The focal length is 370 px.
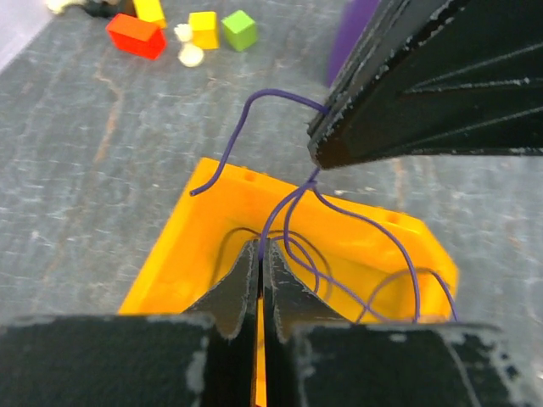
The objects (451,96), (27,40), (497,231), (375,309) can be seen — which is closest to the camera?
(451,96)

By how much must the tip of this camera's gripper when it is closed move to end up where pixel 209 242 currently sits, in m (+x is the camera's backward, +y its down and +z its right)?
(-0.115, 0.008, -0.041)

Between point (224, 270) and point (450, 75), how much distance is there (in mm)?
225

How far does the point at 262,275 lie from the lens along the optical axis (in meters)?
0.110

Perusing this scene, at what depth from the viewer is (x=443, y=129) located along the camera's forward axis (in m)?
0.100

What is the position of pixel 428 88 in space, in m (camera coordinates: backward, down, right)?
(-0.086, -0.027, 0.037)

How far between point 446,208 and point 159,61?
0.311 m

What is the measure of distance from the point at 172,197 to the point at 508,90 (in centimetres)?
26.6

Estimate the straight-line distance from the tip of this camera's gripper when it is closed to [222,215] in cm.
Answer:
12.1

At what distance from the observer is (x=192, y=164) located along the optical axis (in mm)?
324

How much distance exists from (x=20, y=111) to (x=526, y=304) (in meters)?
0.475

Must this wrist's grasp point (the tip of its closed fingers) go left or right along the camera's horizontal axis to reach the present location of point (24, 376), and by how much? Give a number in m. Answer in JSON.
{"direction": "left", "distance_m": 0.017}

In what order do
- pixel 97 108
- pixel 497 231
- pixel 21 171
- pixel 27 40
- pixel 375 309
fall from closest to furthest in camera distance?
pixel 375 309
pixel 497 231
pixel 21 171
pixel 97 108
pixel 27 40

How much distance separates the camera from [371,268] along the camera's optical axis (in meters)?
0.275

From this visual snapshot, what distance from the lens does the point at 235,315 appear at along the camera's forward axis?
0.077m

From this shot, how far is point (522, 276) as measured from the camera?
27.0 cm

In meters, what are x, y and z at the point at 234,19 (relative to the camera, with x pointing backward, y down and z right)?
(-0.361, -0.182, -0.037)

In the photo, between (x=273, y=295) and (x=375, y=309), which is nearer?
(x=273, y=295)

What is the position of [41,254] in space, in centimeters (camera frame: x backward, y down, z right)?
(-29.6, 4.2, -19.0)

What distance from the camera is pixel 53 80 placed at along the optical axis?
0.374 meters

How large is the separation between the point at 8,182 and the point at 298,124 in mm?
269

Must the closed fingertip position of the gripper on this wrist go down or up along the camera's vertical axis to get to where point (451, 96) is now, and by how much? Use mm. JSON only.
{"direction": "up", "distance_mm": 46}

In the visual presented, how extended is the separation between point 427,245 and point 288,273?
0.139 m

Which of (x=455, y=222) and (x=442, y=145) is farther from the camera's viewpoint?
(x=455, y=222)

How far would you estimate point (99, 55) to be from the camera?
0.386 metres

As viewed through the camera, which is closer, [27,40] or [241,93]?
[241,93]

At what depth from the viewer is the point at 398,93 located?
8.9 cm
